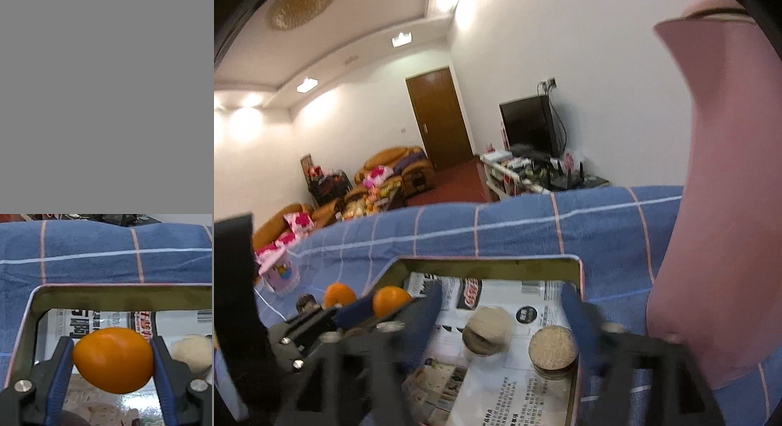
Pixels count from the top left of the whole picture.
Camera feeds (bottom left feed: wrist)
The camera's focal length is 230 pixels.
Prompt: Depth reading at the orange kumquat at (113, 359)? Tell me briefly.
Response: The depth is 10.2 centimeters.

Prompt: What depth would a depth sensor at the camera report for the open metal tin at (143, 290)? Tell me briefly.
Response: I'd say 17.9 centimeters.

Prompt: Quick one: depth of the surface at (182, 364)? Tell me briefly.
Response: 9.6 centimeters or so.

